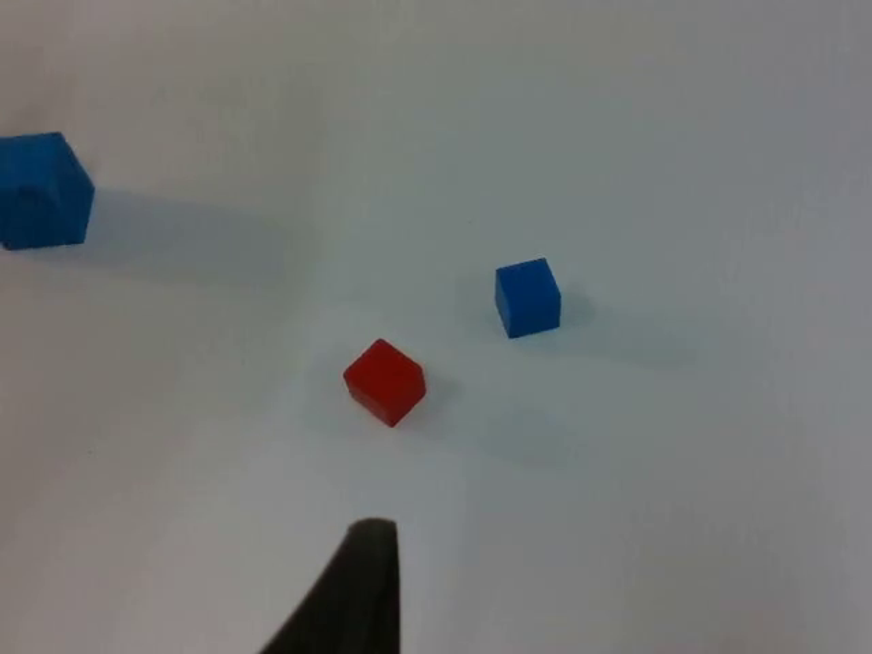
Which way, left or right, would the red block seen at (386,380) travel in the picture if someone kicked it straight away from the small blue block seen at (47,190)?
right

If a vertical line is drawn on the image halfway between the small blue block seen at (47,190) and the red block seen at (386,380), is the red block seen at (386,380) to its right or left?
right

